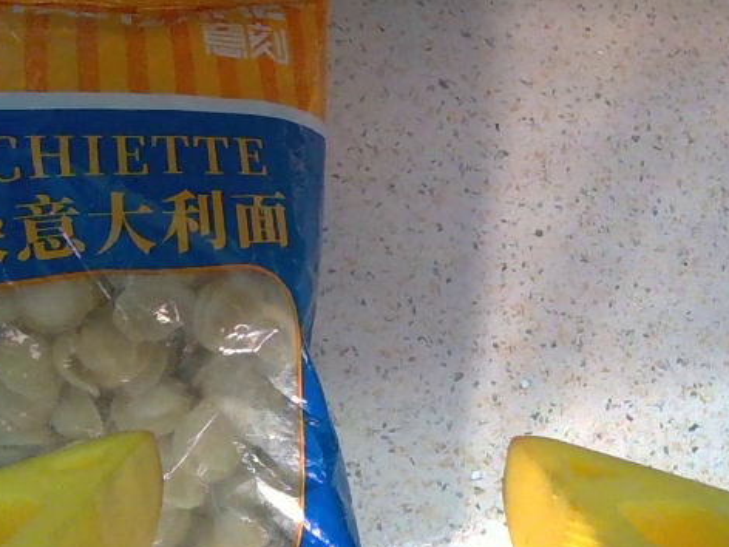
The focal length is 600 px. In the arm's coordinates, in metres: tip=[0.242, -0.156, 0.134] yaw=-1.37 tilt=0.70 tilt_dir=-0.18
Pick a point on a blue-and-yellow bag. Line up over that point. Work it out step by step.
Blue-and-yellow bag: pixel (76, 263)
Going straight down, the gripper lands at: (249, 413)
Gap right in the picture ≈ -0.046 m
Gap up in the picture ≈ 0.040 m
Picture right, in the arm's axes = (cos(yaw), sin(yaw)) = (cos(-1.37), sin(-1.37)) = (0.199, -0.980)
Picture up, in the arm's axes = (-sin(yaw), cos(yaw)) = (0.980, 0.199)
Move = gap right * picture right + gap up * picture up = -0.046 * (0.199, -0.980) + 0.040 * (0.980, 0.199) = (0.030, 0.053) m
Goal = tip + move = (0.242, -0.156) + (0.030, 0.053) = (0.272, -0.103) m
Length of the move = sqrt(0.030^2 + 0.053^2) = 0.061 m
Lined up before the move (within 0.02 m)? 0.061 >= 0.02, so no
